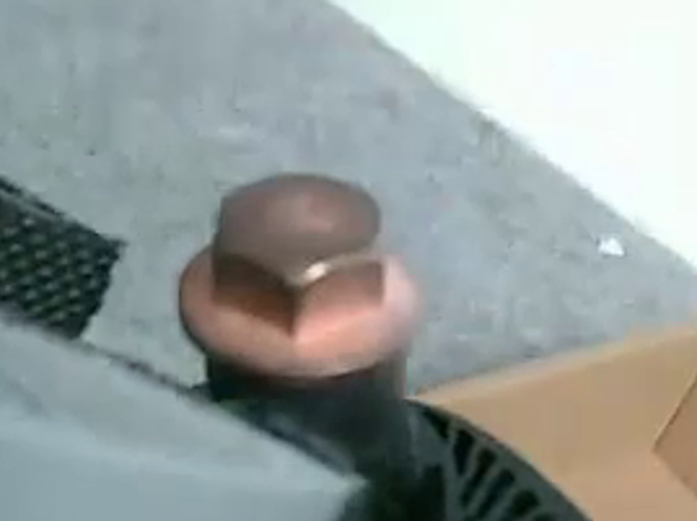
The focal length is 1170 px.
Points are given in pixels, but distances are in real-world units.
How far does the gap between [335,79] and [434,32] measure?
0.219ft

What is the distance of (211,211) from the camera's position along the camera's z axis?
1.193 feet

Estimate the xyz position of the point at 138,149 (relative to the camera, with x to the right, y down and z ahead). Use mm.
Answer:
(-67, -36, 375)

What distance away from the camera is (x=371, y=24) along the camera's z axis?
1.760 ft

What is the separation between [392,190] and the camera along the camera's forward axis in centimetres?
42.1

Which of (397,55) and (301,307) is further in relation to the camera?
(397,55)

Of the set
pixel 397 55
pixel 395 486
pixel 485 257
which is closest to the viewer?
pixel 395 486

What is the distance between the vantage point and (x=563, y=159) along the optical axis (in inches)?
19.59

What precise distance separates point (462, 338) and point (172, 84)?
0.142m

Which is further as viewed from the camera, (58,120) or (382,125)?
(382,125)

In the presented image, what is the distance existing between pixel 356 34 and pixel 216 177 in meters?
0.168

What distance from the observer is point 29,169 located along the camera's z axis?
34.2cm

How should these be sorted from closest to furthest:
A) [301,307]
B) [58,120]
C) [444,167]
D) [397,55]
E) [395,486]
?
[301,307] < [395,486] < [58,120] < [444,167] < [397,55]

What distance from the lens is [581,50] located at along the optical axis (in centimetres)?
48.0

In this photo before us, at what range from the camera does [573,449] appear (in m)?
0.315

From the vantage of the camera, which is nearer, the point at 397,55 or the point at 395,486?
the point at 395,486

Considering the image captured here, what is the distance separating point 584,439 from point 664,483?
0.044m

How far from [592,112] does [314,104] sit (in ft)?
0.396

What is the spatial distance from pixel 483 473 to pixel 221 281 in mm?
35

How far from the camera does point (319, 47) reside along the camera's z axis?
1.626 feet

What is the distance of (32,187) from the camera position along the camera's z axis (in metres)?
0.336

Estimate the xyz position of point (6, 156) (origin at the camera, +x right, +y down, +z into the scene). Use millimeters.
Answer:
(-100, -30, 343)

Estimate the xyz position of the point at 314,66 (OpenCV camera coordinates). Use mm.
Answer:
(-14, -80, 478)
